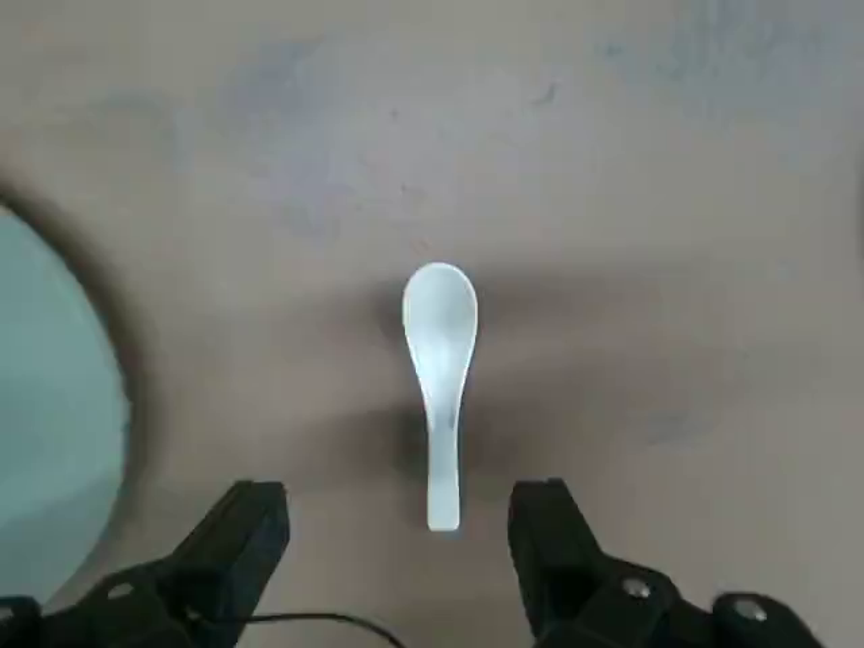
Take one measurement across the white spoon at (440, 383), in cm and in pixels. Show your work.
True size ~ 14.3 cm
Edge pixels: (440, 263), (440, 529)
Size in pixels = 529 - 263 = 266 px
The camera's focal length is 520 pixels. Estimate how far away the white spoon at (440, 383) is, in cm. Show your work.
Distance from the camera = focal length * true size / size in pixels = 520 * 14.3 / 266 = 28.0 cm
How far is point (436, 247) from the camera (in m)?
0.258
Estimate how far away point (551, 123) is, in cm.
24.7
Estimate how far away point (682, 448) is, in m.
0.279
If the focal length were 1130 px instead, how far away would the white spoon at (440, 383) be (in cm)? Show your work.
Distance from the camera = focal length * true size / size in pixels = 1130 * 14.3 / 266 = 60.7 cm
